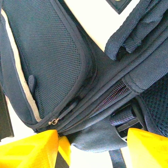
**Question:** For this image, determine the depth of point (11,61). Reply in plain English.
**Answer:** 20.6cm or so.

**Question:** How far is point (13,71) from me, looking through this camera? Reply in plain English.
**Answer:** Maybe 20.4cm.

**Question:** What depth does the camera see point (55,143) at? Reply in plain English.
**Answer:** I'd estimate 8.9cm.

